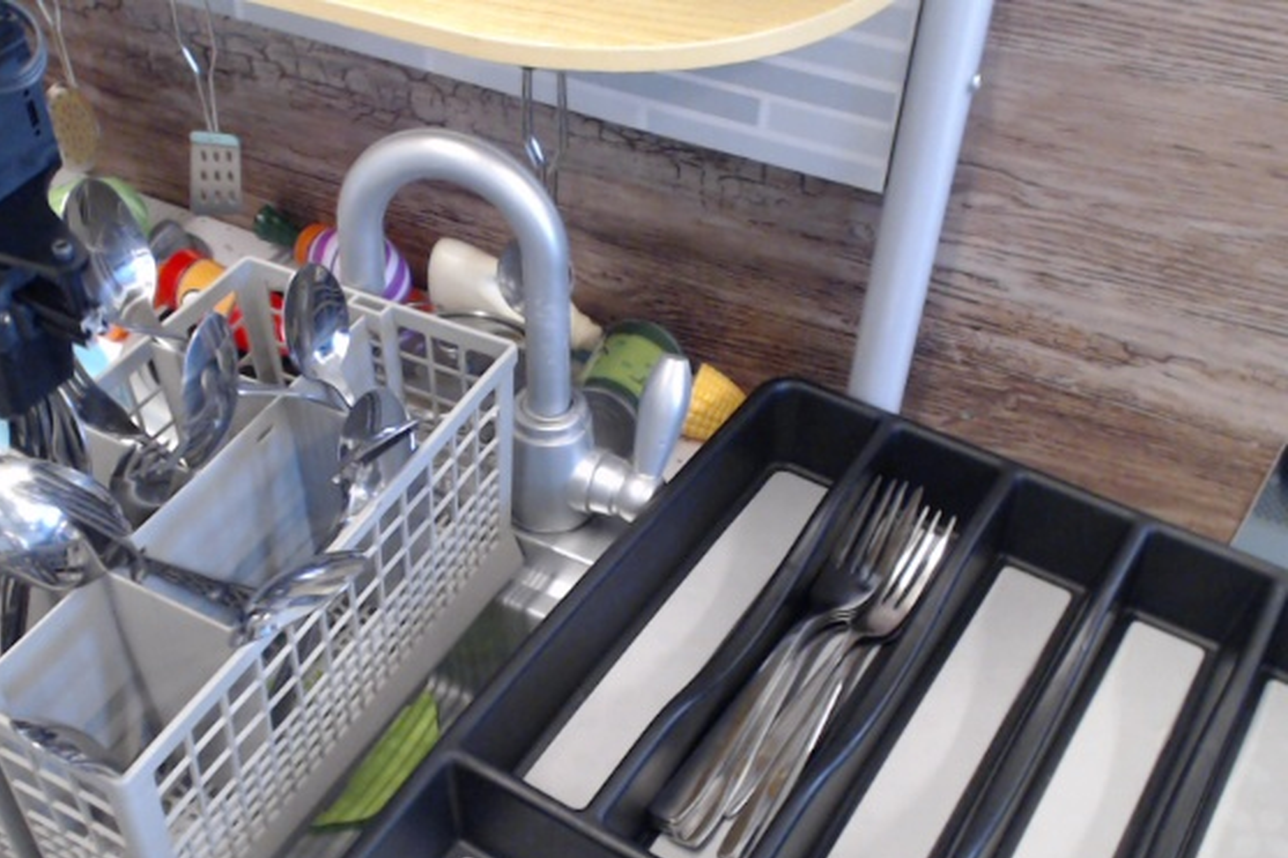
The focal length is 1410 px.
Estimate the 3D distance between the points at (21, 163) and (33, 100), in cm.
1.7
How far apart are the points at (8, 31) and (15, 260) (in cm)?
5.9
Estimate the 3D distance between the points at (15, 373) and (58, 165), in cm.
6.1
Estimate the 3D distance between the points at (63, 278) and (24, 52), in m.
0.061
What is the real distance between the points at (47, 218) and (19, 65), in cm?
4.0
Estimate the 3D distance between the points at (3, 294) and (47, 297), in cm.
1.1
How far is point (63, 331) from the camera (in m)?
0.391
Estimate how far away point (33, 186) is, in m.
0.395
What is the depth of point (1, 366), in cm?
40.3
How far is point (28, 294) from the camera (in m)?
0.391
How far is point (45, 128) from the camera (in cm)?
39.4
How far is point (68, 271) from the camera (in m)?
0.372
